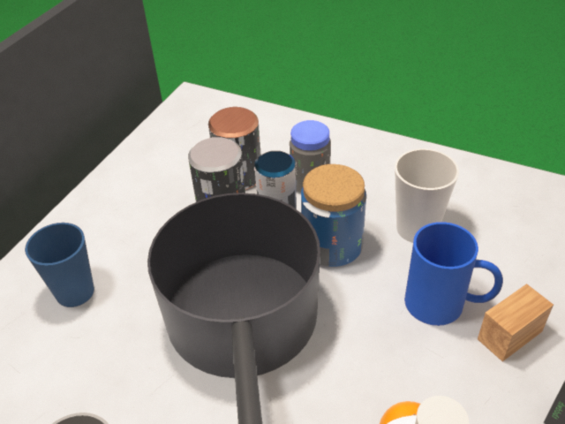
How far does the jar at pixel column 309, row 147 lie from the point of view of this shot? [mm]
910 millimetres
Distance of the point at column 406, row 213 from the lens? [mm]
860 millimetres
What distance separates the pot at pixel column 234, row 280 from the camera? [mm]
856 millimetres
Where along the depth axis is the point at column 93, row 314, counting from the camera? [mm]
828 millimetres
